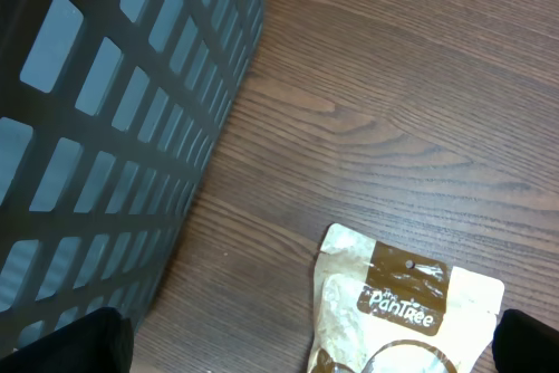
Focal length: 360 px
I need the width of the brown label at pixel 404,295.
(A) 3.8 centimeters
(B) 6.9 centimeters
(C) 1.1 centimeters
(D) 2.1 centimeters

(B) 6.9 centimeters

